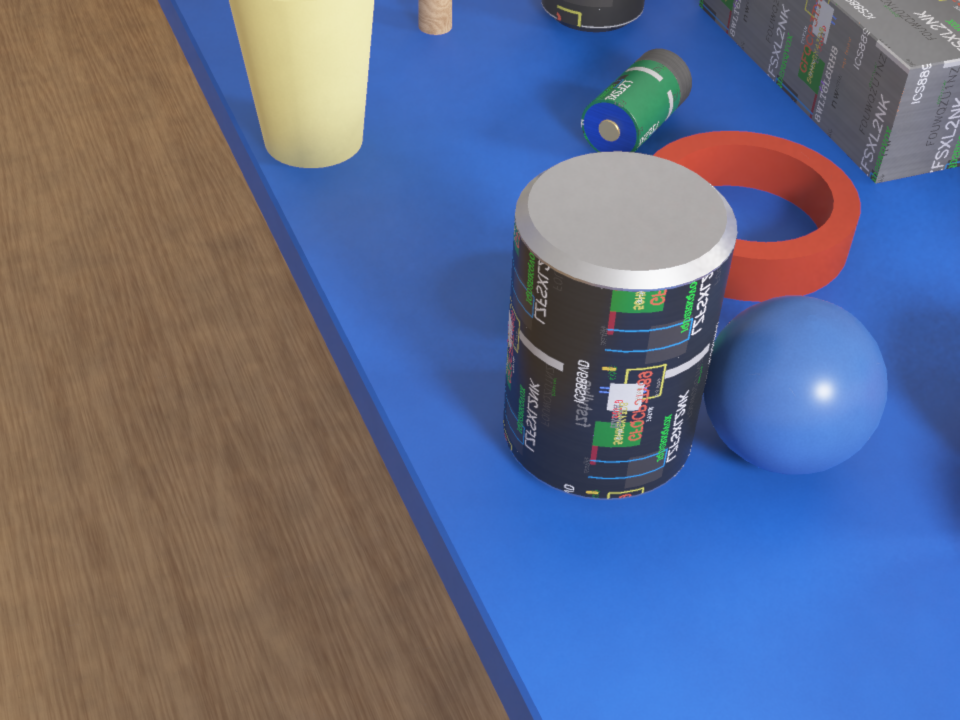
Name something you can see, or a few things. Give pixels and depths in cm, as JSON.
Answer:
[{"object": "ball", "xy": [795, 385], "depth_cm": 42.3}, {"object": "can", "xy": [612, 320], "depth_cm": 39.0}]

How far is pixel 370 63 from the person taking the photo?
68.1cm

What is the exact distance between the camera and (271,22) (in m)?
0.544

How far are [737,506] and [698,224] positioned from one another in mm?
117

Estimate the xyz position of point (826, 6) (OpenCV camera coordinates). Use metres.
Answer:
(0.175, -0.178, 0.615)

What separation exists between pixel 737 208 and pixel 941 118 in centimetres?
10.9

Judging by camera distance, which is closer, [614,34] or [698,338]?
[698,338]

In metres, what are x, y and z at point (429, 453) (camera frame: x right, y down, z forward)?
(-0.019, 0.036, 0.471)

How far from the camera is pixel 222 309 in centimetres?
154.7

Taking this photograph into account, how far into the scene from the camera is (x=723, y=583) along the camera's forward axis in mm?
430

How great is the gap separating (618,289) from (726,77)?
13.43 inches

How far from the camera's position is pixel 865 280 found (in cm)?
55.4

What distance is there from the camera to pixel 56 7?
6.898 feet

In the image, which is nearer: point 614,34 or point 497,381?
point 497,381

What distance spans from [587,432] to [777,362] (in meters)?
0.071

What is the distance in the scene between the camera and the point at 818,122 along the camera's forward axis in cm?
64.4

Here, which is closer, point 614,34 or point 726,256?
point 726,256

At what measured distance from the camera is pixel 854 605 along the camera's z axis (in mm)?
425
